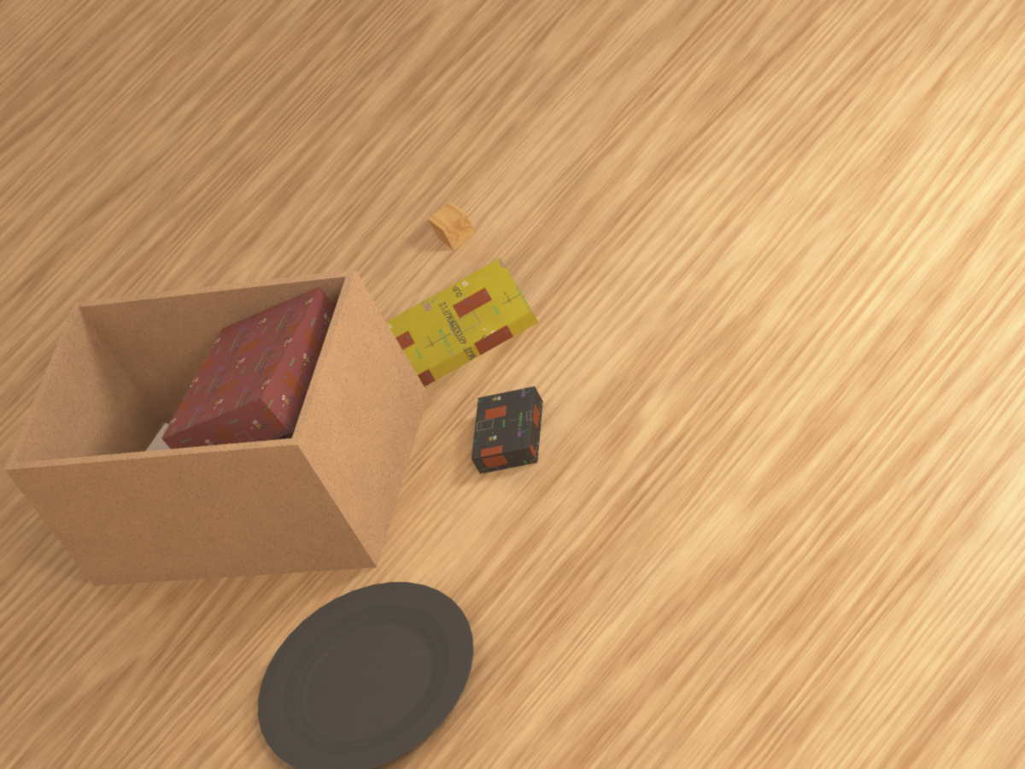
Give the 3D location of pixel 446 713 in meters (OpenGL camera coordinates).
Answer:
(-0.070, -0.349, -2.874)

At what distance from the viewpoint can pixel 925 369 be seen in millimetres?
2970

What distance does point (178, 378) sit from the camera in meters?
3.302

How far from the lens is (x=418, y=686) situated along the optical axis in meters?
2.928

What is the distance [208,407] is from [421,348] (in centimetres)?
33.8

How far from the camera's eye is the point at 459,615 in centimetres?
296.1

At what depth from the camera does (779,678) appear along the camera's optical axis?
9.053 ft

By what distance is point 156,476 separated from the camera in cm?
303.1

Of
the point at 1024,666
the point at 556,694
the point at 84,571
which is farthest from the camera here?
the point at 84,571

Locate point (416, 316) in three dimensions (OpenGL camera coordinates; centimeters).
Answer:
(-11.8, 8.3, -330.9)

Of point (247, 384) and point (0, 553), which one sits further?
point (0, 553)

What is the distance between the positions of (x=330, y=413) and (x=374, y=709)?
1.091 ft

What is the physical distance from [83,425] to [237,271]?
39.7cm

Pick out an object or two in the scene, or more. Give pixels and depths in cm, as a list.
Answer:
- plate (366, 678): 296.5 cm

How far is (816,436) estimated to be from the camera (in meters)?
2.963

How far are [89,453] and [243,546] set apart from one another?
10.12 inches

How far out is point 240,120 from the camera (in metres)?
3.754

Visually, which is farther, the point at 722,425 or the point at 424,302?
the point at 424,302
